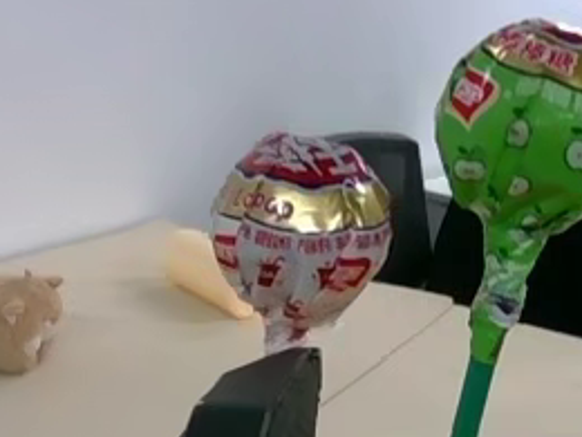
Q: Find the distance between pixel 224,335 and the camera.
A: 71.5 cm
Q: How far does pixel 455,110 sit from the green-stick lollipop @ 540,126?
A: 1.5 cm
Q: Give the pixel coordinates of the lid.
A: I can't spot any lid.
